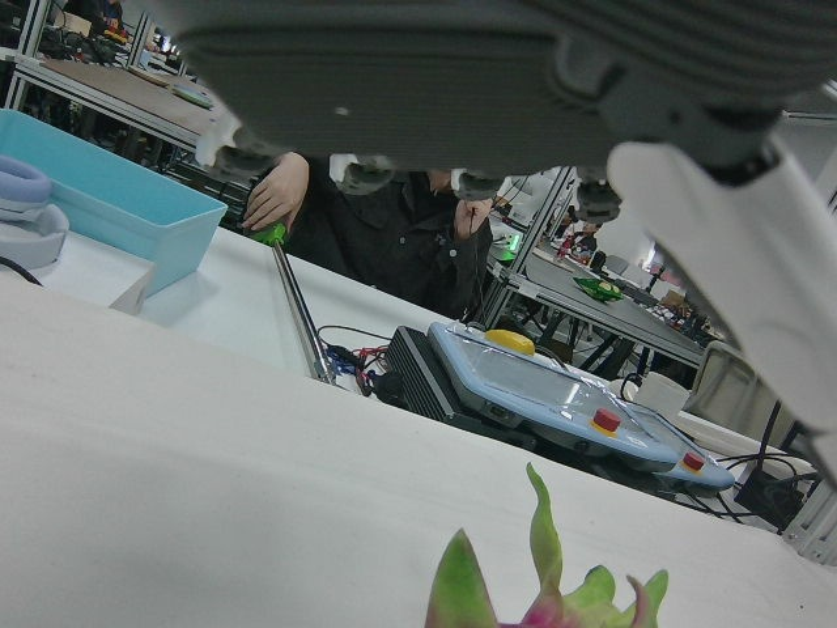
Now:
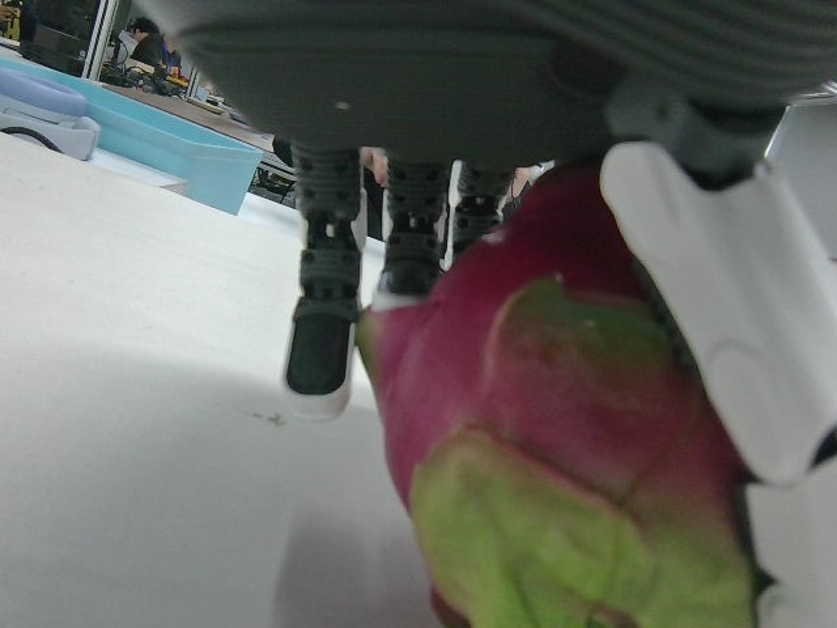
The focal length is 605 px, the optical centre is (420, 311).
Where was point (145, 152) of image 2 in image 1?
[112, 233]
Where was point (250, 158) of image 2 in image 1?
[212, 219]
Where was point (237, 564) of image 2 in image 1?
out of view
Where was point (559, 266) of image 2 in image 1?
out of view
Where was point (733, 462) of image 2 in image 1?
out of view
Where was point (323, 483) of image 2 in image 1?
out of view
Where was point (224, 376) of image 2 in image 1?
out of view
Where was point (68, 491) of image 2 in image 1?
out of view
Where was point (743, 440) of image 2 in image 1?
out of view
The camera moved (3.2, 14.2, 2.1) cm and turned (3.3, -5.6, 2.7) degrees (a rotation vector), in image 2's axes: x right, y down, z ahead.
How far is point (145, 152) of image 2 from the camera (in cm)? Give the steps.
Same point in image 1: (112, 233)
Lens distortion: small
With the camera's turn undone = (112, 233) rotated by (-3.3, 5.6, -2.7) degrees = (182, 283)
Disparity in y = 283 − 152 = 131 px
Pixels from centre = 283 − 311 = -28 px
Depth = (focal length × move down − pixels from centre × move ahead) / disparity = (605 × 14.2 − (-28) × 2.1) / 131 = (8591 − (-58.8)) / 131 = 8649.8 / 131 = 66.0 cm
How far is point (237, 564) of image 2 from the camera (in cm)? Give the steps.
Same point in image 1: out of view, so can't triangulate
Depth ≈ 13.8 cm
